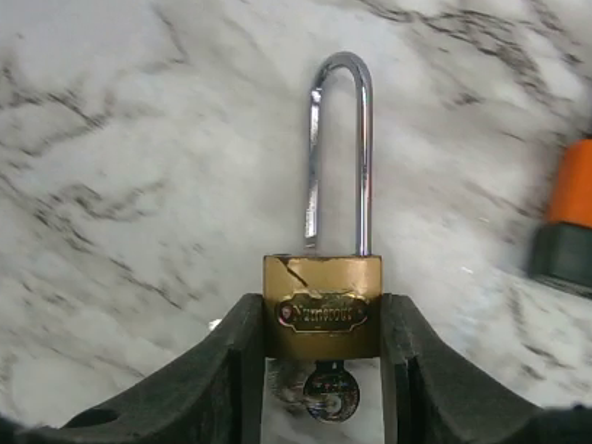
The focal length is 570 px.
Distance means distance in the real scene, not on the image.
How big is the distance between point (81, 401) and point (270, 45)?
0.113 metres

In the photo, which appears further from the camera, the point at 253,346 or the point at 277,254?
the point at 277,254

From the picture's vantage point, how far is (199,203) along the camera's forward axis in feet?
0.539

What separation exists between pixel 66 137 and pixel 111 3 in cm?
3.9

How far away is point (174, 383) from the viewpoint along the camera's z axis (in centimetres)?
9.1

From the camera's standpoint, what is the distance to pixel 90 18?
0.540 ft

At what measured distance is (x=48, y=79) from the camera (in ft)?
0.537

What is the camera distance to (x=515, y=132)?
0.550 ft

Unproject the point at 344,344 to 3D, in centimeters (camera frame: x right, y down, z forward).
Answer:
(1.2, 3.1, 14.2)

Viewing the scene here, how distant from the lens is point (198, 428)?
77 mm

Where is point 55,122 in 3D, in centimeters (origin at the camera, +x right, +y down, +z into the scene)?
(-6.5, -2.7, 16.3)

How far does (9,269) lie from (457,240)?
12.6 centimetres

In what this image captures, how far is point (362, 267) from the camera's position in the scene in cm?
14.3

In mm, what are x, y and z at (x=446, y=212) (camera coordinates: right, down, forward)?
(45, -3, 166)

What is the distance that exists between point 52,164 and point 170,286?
0.046 m

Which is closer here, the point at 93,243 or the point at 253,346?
the point at 253,346

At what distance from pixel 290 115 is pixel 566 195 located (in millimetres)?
81

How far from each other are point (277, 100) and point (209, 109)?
1.9 centimetres

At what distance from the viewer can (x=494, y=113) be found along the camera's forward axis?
0.168 metres

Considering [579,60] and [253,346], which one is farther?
[579,60]

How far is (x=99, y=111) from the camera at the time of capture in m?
0.164
